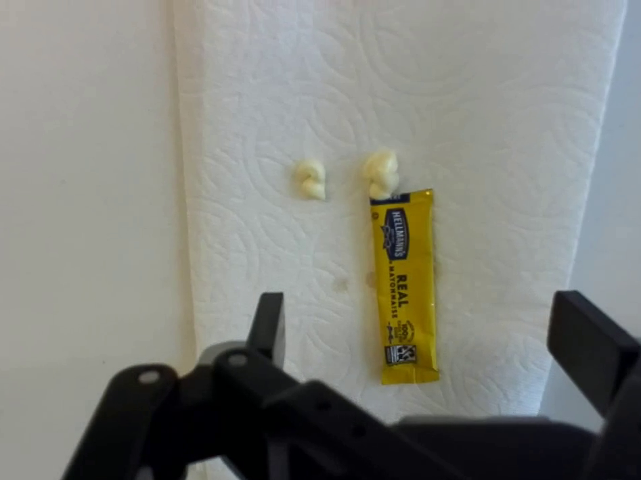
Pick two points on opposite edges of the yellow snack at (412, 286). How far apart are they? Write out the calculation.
Real size ≈ 2.9 cm
Endpoints: (375, 288), (434, 286)
Size in pixels = sqrt((434 - 375)^2 + (288 - 286)^2) = 59 px
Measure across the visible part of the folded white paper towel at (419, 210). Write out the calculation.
Real size ≈ 17.7 cm
Endpoints: (187, 210), (584, 210)
Size in pixels = 584 - 187 = 397 px
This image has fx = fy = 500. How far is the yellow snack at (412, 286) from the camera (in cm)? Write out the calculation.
Depth = focal length * real size / size in pixels = 500 * 2.9 / 59 = 24.6 cm
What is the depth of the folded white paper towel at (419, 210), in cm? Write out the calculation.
Depth = focal length * real size / size in pixels = 500 * 17.7 / 397 = 22.3 cm
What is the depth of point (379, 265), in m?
0.24
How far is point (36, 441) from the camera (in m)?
0.29
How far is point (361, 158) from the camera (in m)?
0.22
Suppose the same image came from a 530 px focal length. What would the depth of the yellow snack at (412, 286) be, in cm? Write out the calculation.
Depth = focal length * real size / size in pixels = 530 * 2.9 / 59 = 26.1 cm
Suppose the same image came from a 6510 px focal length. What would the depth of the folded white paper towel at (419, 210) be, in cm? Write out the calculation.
Depth = focal length * real size / size in pixels = 6510 * 17.7 / 397 = 290.2 cm
